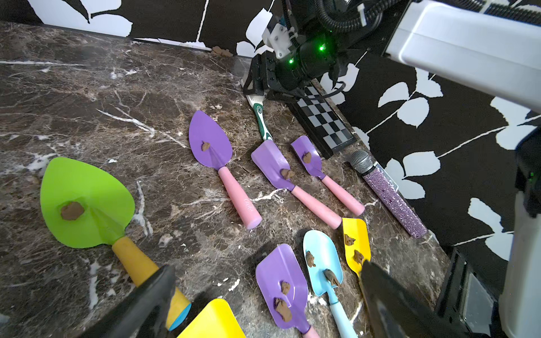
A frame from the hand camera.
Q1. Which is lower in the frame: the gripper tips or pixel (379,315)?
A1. pixel (379,315)

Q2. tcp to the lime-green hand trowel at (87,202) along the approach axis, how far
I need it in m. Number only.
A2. 0.113

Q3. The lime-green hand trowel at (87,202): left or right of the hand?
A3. left

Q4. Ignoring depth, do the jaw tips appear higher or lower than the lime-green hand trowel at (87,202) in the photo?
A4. lower

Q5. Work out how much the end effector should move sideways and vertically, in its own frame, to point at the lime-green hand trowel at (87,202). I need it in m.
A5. left by 0.204, down by 0.047

